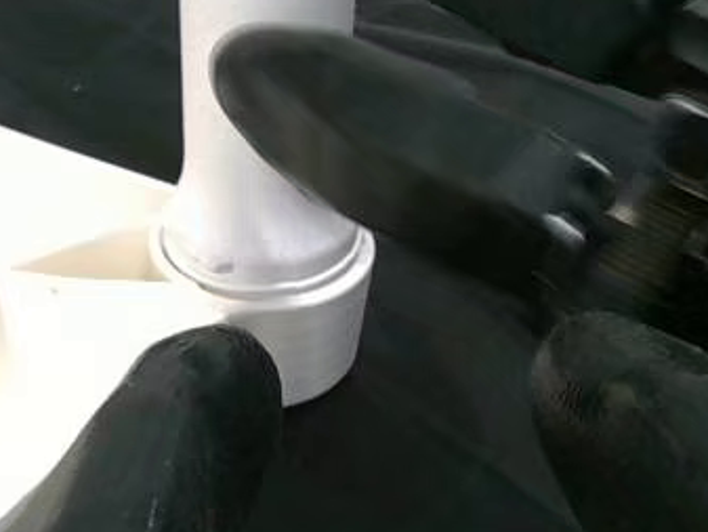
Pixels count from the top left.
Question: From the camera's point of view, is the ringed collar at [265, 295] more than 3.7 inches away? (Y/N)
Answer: Y

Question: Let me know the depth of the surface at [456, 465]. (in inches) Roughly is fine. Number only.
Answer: 8

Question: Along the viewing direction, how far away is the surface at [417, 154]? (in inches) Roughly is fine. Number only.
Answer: 4

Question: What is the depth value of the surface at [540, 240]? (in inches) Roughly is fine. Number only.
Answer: 4

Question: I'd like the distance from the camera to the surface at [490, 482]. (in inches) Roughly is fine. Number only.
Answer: 8

